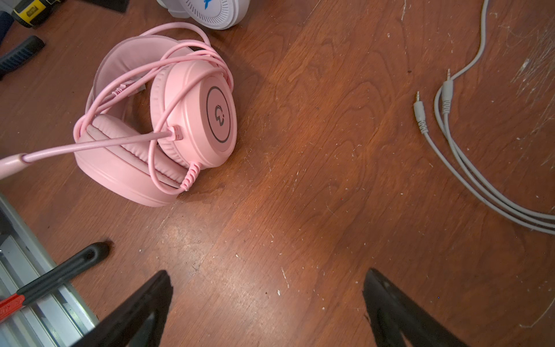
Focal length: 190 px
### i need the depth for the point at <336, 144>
Depth: 22.8 cm.

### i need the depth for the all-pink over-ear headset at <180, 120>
Depth: 15.8 cm.

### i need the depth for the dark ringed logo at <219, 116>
Depth: 19.9 cm.

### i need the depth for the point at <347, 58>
Depth: 24.8 cm.

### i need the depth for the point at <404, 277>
Depth: 19.2 cm.

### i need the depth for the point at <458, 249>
Depth: 18.9 cm.

